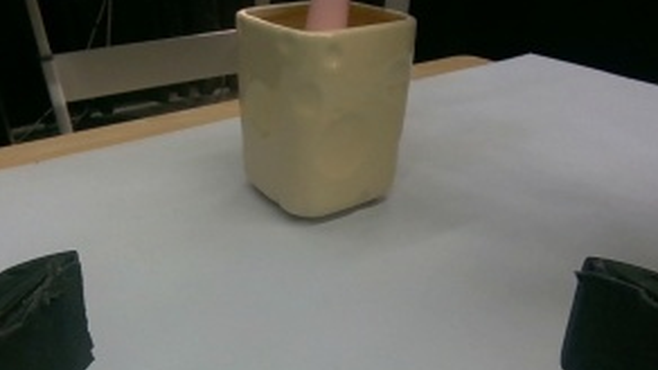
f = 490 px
Prompt: With the pink handle as the reference, is the cup down or up on screen?
[a] down
[b] up
Response: [a] down

Prompt: Is the cup under 2 inches wide?
[a] No
[b] Yes
Response: [a] No

